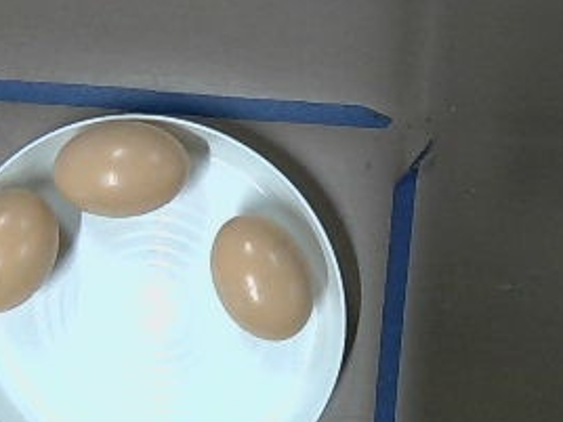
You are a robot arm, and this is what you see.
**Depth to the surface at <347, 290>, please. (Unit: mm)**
446 millimetres

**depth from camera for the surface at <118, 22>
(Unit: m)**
0.441 metres

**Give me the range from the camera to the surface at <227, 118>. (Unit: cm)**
44.1 centimetres

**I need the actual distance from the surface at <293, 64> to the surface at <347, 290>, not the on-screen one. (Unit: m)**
0.106 metres

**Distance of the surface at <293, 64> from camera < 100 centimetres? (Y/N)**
Y

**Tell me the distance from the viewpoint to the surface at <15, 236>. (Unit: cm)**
42.6 centimetres

